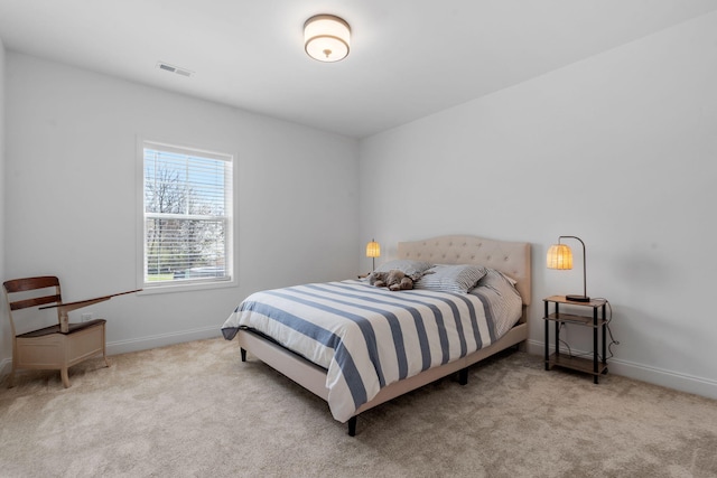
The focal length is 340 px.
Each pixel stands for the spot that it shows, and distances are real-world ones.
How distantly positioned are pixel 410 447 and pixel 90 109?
387cm

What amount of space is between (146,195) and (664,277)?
4.69m

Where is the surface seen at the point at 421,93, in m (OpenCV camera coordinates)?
(0.68, -1.56, 3.69)

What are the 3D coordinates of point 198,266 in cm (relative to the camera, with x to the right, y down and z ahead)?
(-182, 32, 392)

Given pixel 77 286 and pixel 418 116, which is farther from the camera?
pixel 418 116

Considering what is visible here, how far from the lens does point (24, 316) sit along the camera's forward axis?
9.53 feet

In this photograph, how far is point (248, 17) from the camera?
2.44m

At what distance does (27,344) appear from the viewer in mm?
2570

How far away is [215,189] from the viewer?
4027 millimetres

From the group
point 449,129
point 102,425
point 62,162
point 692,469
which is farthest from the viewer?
point 449,129

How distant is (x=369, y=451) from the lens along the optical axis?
5.99 feet

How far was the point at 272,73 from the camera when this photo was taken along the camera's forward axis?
128 inches

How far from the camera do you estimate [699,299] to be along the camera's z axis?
8.14 ft

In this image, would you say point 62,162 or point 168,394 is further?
point 62,162

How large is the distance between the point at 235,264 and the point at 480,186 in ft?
9.72

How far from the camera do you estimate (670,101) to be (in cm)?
261

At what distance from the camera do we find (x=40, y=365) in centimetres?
258

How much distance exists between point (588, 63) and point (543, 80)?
1.24 feet

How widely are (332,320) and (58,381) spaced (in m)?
2.32

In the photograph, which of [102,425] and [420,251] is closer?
[102,425]

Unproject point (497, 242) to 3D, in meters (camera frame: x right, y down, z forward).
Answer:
(1.46, 0.04, 3.60)

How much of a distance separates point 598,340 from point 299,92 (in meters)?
3.71

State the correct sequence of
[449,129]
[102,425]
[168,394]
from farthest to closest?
[449,129] > [168,394] > [102,425]
